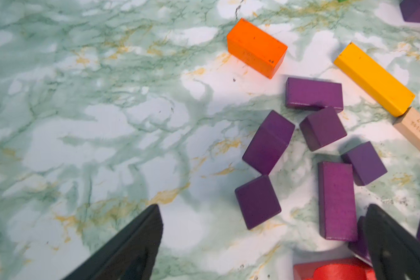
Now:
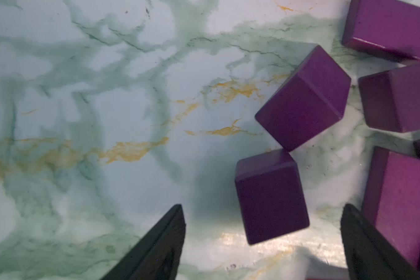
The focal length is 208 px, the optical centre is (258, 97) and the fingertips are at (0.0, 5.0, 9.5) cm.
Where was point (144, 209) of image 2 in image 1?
[177, 235]
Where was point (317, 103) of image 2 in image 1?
[274, 141]
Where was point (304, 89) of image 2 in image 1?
[265, 134]
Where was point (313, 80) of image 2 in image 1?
[270, 128]
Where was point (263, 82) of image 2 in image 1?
[244, 137]
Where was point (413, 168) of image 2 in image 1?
[338, 169]
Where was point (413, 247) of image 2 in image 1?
[352, 219]
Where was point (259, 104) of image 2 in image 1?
[243, 150]
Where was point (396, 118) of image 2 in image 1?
[317, 141]
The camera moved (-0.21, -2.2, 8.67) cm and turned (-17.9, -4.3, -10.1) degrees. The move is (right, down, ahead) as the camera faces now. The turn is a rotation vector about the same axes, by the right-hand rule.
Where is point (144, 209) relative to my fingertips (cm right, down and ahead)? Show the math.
Same point in image 1: (177, 235)
Lens distortion: small
Corrected for the turn = (177, 235) rotated by (17.9, 4.3, 10.1) degrees = (189, 141)
Shift in y = 141 - 209 = -68 px
Pixels from centre = 141 - 97 = 44 px
Depth = (focal length × move down - pixels from centre × move ahead) / shift = (208 × (-2.2) - 44 × 8.67) / (-68) = (-457.6 - 381.48) / (-68) = -839.08 / (-68) = 12.3 cm
Right of the camera ≈ -6.8 cm
Down from the camera ≈ 6.2 cm
From the fingertips = (right, down, depth) - fingertips = (-6.8, 6.2, 12.3) - (0.0, 5.0, 9.5) = (-6.8, 1.2, 2.8) cm
Would the fingertips close on that exact spot? no
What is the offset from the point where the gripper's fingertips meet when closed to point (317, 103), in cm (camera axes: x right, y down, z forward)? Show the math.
Same point in image 1: (274, 141)
Lens distortion: small
Corrected for the turn = (274, 141) rotated by (17.9, 4.3, 10.1) degrees = (287, 79)
Shift in x = 287 - 317 = -30 px
Pixels from centre = 287 - 258 = 29 px
Depth = (focal length × move right - pixels from centre × move ahead) / shift = (208 × (-0.21) - 29 × 8.67) / (-30) = (-43.68 - 251.43) / (-30) = -295.11 / (-30) = 9.8 cm
Right of the camera = (x - centre x) × depth / focal length = (317 - 258) × 9.8 / 208 = 2.8 cm
Down from the camera = (y - centre y) × depth / focal length = (103 - 97) × 9.8 / 208 = 0.3 cm
From the fingertips = (right, down, depth) - fingertips = (2.8, 0.3, 9.8) - (0.0, 5.0, 9.5) = (2.8, -4.7, 0.3) cm
Would the fingertips close on that exact spot? no
